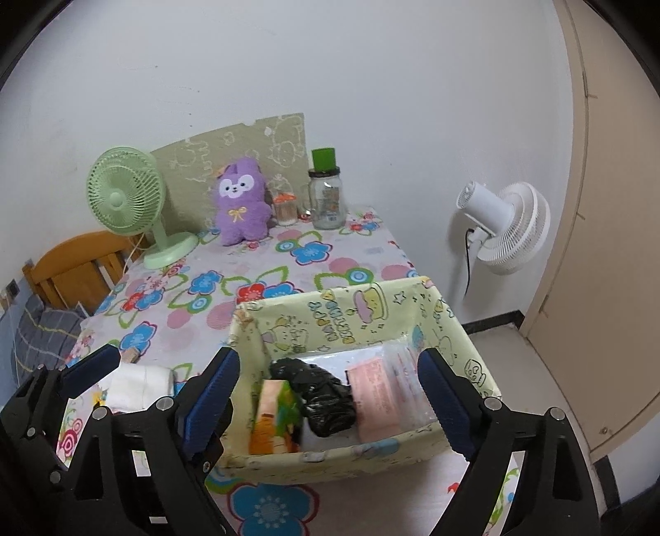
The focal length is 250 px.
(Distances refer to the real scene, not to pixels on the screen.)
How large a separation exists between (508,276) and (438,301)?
1.03 metres

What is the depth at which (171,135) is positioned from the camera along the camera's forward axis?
51.3 cm

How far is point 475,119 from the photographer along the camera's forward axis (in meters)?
0.56

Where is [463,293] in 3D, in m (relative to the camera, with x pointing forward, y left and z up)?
(0.951, -0.564, -0.044)

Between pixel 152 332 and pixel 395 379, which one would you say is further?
pixel 152 332

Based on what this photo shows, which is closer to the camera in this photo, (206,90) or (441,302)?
(441,302)

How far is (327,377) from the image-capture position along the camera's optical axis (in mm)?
227

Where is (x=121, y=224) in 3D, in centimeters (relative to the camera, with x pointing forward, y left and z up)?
(42.1, 46.5, 13.2)

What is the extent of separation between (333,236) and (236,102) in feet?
1.44

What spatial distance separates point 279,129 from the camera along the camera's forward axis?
560 mm

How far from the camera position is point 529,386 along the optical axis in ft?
2.75

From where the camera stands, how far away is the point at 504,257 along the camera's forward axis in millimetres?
543

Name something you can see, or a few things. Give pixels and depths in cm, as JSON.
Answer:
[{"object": "yellow cartoon-print box", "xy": [413, 318], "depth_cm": 26.8}]

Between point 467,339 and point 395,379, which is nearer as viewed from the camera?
point 467,339

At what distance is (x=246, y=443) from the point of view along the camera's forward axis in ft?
0.51

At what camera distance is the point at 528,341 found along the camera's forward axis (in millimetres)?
1037

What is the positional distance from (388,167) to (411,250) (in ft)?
0.96

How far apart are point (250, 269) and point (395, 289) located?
0.32 meters
